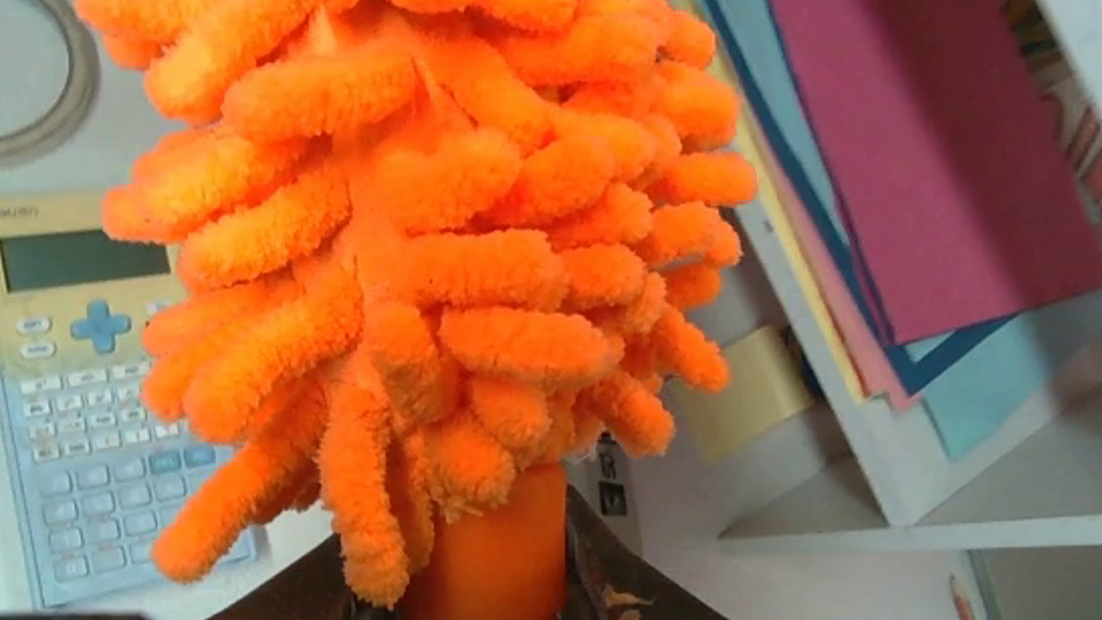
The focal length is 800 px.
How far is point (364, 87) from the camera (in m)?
0.082
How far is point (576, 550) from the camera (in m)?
0.106
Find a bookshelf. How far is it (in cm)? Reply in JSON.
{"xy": [784, 503], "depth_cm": 42.1}
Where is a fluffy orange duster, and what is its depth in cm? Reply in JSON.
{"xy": [443, 182], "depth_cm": 8.3}
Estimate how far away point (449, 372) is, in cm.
8.9
